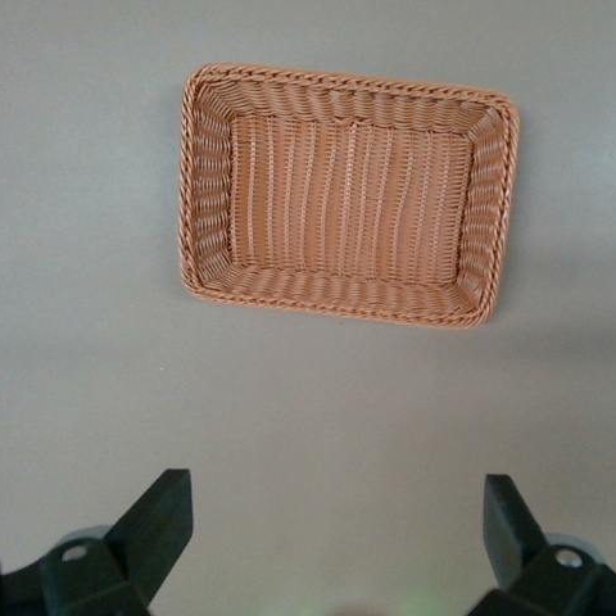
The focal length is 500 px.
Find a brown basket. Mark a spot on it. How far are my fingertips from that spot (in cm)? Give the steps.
Where the fingertips would meet: pixel (338, 501), depth ~ 16.4 cm
Brown basket: pixel (347, 195), depth ~ 57.3 cm
Ahead = object depth - fingertip depth = 57.3 - 16.4 = 40.9 cm
Right of the fingertips ~ -1.6 cm
Down from the fingertips ~ -19.8 cm
Distance = sqrt(ahead**2 + right**2 + down**2) = sqrt(40.9**2 + (-1.6)**2 + (-19.8)**2) = 45.5 cm
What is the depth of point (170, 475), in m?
0.14
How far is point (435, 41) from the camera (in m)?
0.54
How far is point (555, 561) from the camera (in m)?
0.10
